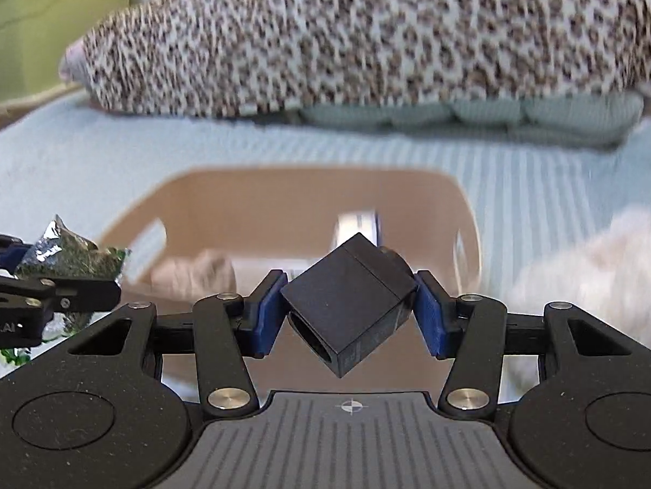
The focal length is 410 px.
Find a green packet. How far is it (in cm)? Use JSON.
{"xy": [62, 253], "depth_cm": 17.4}
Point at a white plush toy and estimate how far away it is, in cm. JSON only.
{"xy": [640, 275], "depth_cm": 19.8}
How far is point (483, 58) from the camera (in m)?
0.635
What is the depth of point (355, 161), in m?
0.661
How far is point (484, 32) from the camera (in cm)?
61.9
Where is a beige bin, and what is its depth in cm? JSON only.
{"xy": [261, 216], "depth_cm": 42.5}
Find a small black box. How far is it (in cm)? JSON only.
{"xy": [348, 302], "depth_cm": 11.5}
